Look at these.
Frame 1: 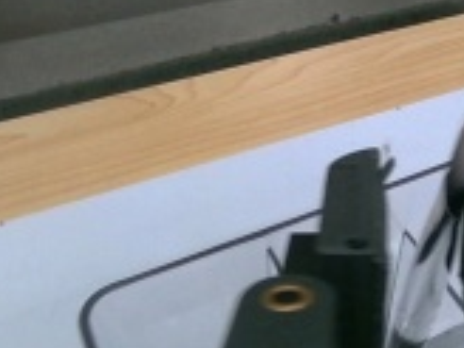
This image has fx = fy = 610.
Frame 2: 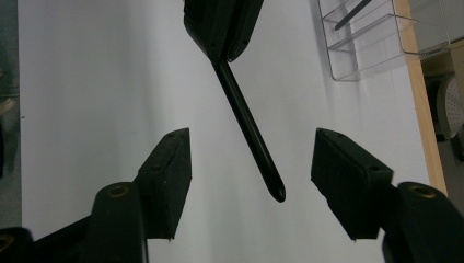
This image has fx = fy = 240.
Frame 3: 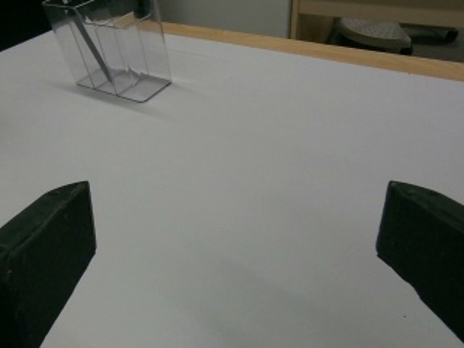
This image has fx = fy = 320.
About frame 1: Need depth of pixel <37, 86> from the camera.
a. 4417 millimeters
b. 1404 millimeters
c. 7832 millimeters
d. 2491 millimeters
b

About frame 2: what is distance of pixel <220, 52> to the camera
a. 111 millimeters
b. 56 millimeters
a

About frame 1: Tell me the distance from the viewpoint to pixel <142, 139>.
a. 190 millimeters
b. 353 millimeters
b

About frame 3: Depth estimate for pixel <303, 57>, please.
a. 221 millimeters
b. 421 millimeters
b

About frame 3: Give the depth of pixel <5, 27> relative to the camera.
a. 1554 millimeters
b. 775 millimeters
b

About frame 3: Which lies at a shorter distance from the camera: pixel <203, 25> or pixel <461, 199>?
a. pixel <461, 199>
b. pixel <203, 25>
a

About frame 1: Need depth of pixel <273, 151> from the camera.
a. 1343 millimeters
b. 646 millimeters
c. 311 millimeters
c

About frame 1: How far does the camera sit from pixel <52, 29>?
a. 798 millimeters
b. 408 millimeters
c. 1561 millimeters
c

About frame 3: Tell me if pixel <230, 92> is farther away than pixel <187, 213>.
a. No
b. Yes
b

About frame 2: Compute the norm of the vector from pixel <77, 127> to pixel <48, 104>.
25 millimeters

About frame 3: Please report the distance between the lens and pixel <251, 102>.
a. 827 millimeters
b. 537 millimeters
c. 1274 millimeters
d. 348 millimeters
d

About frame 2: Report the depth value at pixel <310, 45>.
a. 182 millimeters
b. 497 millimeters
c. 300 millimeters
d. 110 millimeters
c

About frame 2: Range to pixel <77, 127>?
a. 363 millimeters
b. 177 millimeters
b

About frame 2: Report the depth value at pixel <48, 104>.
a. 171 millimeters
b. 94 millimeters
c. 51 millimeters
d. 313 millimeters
a

